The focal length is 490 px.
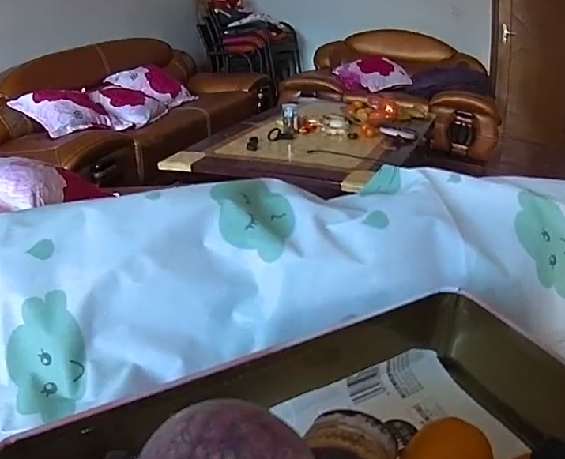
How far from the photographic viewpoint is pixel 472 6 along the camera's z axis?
11.953 ft

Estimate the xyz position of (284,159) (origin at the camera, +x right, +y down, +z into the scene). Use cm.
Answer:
(0.8, -23.7, 161.4)

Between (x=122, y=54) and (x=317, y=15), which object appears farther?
(x=317, y=15)

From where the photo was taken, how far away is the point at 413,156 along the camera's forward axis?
181.2cm

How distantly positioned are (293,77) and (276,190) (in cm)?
347.8

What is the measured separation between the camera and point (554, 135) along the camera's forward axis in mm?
3851

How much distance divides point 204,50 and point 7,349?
4.420 metres

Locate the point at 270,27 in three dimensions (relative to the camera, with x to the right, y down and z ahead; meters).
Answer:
(-0.058, -1.759, 3.919)

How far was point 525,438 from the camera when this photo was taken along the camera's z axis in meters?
0.175

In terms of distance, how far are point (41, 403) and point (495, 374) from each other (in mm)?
207

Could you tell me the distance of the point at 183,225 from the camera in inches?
9.27

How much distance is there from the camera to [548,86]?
12.201 feet

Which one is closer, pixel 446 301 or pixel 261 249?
pixel 446 301

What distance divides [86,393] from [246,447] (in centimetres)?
14.3

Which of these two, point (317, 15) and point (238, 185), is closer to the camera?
point (238, 185)

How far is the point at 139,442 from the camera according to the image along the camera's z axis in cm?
15.6

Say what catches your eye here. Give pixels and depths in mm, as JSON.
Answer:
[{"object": "paper-lined tin", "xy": [500, 347], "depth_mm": 186}]

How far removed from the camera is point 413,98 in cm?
314.5
